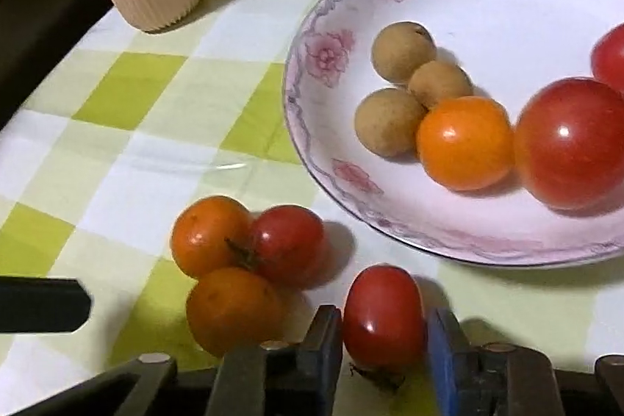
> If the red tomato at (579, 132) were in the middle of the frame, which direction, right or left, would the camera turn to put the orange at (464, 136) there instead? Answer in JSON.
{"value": "left"}
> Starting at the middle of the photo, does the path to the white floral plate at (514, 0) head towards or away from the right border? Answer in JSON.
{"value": "towards"}
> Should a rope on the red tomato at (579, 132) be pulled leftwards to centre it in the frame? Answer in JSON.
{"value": "yes"}
